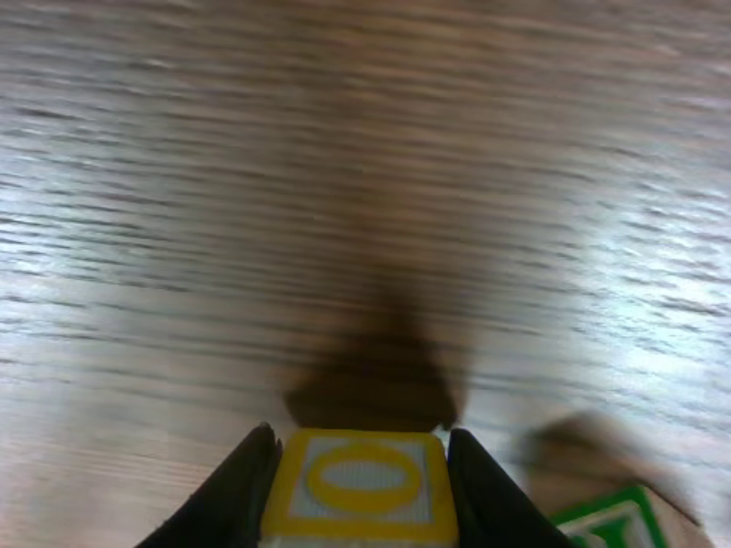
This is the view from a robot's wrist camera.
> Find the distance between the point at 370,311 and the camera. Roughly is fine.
around 8 centimeters
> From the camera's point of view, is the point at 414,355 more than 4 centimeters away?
yes
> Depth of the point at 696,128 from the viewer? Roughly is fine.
around 6 centimeters
